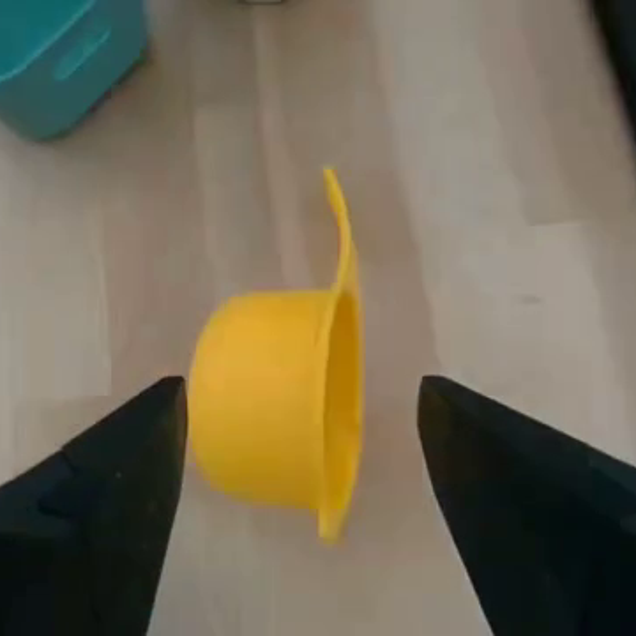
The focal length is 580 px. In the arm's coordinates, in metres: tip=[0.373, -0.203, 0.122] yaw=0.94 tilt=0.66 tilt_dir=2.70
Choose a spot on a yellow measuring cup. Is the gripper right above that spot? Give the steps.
Yellow measuring cup: pixel (257, 410)
Where the gripper would land: (315, 436)
Offset right in the picture ≈ -0.015 m
Offset up in the picture ≈ 0.007 m
Picture right, in the arm's axes = (cos(yaw), sin(yaw)) = (cos(0.94), sin(0.94)) = (0.590, 0.808)
Picture up, in the arm's axes = (-sin(yaw), cos(yaw)) = (-0.808, 0.590)
Move = offset right × picture right + offset up × picture up = -0.015 × (0.590, 0.808) + 0.007 × (-0.808, 0.590) = (-0.015, -0.008) m
Target = tip + move = (0.373, -0.203) + (-0.015, -0.008) = (0.358, -0.211) m
Distance to move = √((-0.015)² + (-0.008)²) = 0.017 m
Lined up (within 0.02 m)? 0.017 < 0.02, so yes
